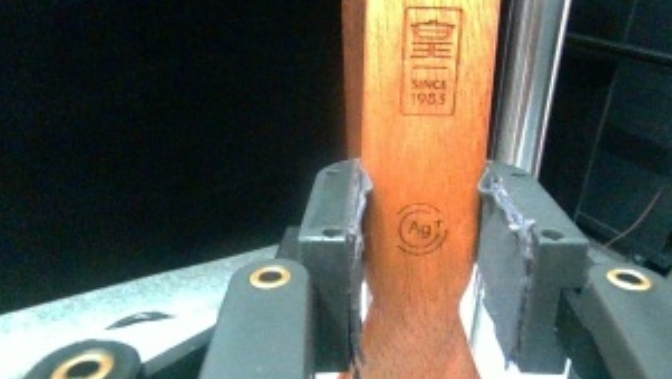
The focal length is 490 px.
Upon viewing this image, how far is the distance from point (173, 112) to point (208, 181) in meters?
0.211

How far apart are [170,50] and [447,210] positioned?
3.650 ft

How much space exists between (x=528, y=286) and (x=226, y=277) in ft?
4.776

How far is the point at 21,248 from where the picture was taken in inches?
46.56

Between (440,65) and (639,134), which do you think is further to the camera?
(639,134)

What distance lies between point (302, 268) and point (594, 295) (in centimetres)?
4.3

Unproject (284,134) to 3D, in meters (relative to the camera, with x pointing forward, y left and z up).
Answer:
(1.315, 0.136, 0.148)

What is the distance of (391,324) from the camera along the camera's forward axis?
10.3 centimetres

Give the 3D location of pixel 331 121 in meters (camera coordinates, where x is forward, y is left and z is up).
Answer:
(1.355, 0.010, 0.190)

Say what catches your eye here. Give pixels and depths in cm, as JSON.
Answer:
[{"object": "spatula", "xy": [425, 81], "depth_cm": 9.1}]

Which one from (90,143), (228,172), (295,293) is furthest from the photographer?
(228,172)

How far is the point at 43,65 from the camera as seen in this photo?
3.318 feet

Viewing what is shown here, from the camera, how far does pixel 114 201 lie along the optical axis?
1.214m

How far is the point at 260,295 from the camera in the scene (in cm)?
6.9

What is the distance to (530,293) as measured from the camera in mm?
75

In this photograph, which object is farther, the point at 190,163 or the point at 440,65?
the point at 190,163

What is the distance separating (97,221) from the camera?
1.221 meters

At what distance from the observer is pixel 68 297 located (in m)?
1.307
